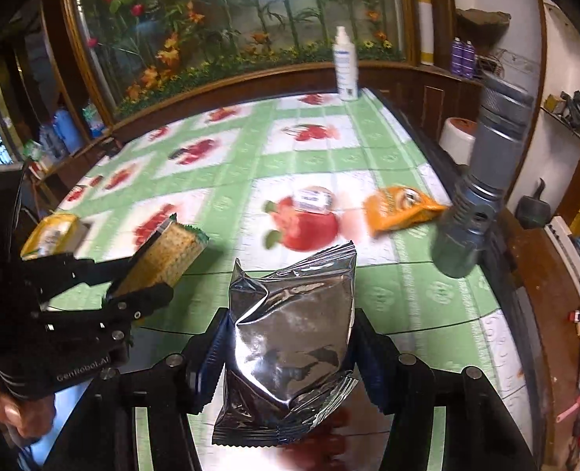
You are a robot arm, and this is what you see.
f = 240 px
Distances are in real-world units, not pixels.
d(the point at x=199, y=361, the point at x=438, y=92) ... 1.399 m.
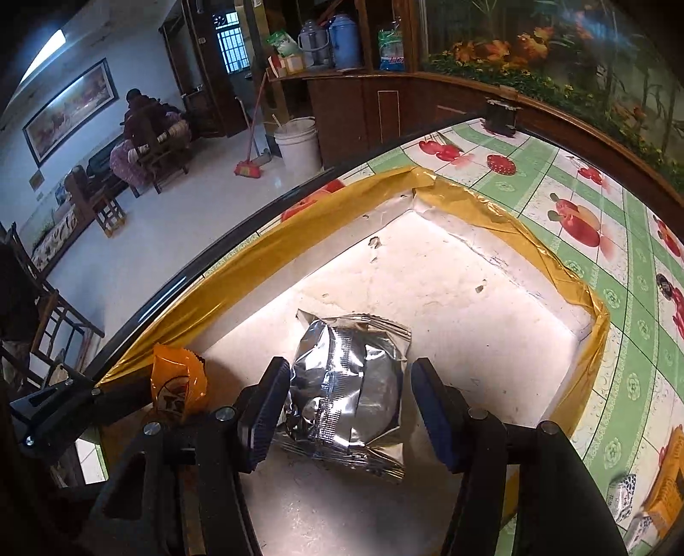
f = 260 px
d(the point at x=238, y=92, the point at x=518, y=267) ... 4.050 m.
